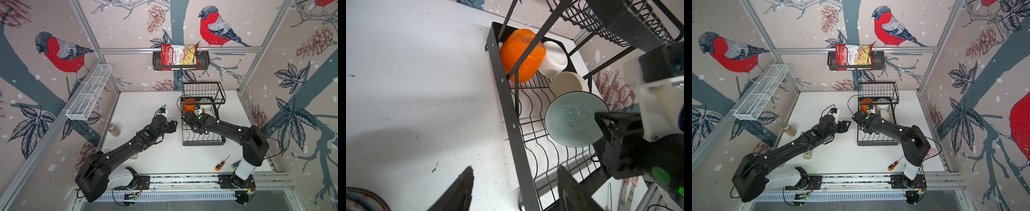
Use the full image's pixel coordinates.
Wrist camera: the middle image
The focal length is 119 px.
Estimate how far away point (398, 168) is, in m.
0.177
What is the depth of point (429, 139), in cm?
20.8
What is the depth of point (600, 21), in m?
0.123
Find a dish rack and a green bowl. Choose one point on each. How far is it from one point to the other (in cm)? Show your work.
Dish rack: at (510, 116), depth ≈ 23.7 cm
Green bowl: at (573, 119), depth ≈ 25.0 cm
Gap in the image plane ≈ 13.0 cm
Depth gap = 25.0 - 23.7 = 1.3 cm
Total distance = sqrt(gap in the image plane^2 + depth gap^2) = sqrt(13.0^2 + 1.3^2) = 13.1 cm
